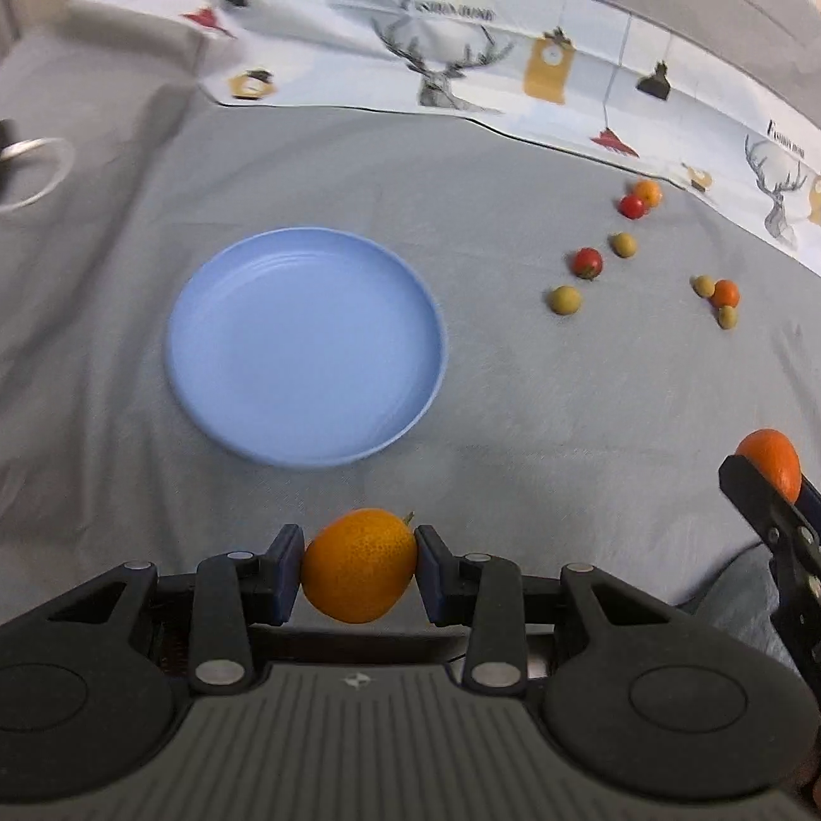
Is the blue plate located at 223,304 narrow enough for fingers limited to a 90 millimeters opening?
Answer: no
Is it left or right that the blue plate located at 223,304 needs to move in order to be horizontally centred in the image?
Answer: right
Measured from the camera, is the yellow-orange kumquat farther or closer than the deer-print fabric located at 564,83?
Answer: closer
